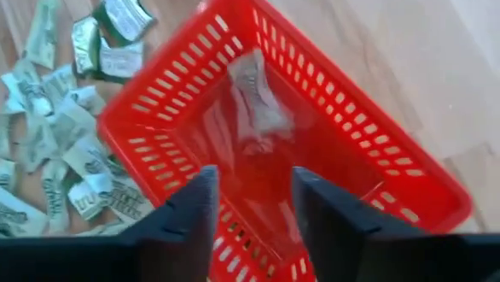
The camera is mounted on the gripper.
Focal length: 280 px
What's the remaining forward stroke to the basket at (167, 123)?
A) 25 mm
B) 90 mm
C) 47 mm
B
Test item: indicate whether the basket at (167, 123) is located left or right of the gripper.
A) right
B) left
B
